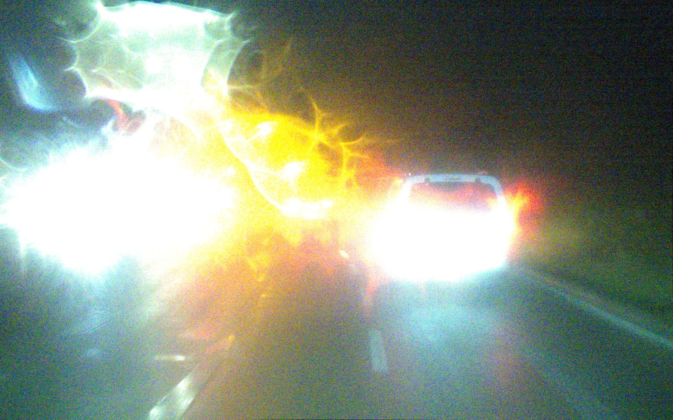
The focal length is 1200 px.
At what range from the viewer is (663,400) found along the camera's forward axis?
901 cm

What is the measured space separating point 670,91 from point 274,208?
1595cm

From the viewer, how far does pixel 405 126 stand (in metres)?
16.2

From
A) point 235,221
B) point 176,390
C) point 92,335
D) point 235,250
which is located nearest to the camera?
point 176,390

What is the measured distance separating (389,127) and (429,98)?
26.7 inches

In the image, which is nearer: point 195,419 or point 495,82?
point 195,419

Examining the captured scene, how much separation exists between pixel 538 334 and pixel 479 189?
82.7 inches

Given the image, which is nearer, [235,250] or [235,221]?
[235,250]

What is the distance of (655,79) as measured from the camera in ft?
112

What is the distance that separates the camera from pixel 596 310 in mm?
16270

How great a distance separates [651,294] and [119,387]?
10.7m

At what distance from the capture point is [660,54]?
109ft

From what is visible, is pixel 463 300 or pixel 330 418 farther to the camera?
pixel 463 300

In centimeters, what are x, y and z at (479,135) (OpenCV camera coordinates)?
(196, -94, 1623)

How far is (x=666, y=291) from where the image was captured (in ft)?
58.7

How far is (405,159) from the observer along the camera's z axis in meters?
16.3

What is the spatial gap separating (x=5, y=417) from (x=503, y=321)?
890 cm

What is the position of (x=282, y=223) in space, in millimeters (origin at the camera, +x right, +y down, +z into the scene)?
(-1913, 643, 44406)

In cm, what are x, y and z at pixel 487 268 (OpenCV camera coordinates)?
(208, 84, 1626)

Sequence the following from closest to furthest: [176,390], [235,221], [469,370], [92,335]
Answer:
[176,390] < [92,335] < [469,370] < [235,221]

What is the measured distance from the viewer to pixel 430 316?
1615 centimetres

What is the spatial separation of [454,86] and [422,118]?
0.61 m

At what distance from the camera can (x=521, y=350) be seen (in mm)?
16191
